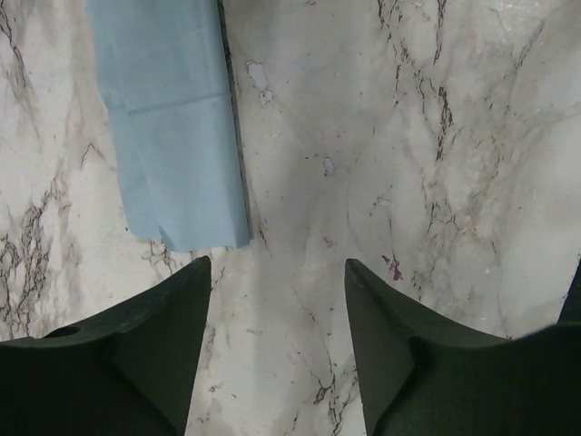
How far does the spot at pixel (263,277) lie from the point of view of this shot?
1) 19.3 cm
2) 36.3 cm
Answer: 1) 19.3 cm
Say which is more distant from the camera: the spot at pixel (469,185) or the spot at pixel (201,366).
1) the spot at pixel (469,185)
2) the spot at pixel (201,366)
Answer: 2) the spot at pixel (201,366)
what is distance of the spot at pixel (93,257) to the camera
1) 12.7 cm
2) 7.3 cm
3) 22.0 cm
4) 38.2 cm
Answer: 3) 22.0 cm
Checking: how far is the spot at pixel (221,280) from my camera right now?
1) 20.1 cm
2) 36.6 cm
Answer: 1) 20.1 cm
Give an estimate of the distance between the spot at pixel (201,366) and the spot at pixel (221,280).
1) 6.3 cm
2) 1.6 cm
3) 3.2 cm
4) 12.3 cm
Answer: 1) 6.3 cm
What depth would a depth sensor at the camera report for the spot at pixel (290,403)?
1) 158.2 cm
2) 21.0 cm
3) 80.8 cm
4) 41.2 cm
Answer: 2) 21.0 cm
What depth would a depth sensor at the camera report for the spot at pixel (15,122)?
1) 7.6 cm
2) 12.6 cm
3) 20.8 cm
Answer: 3) 20.8 cm
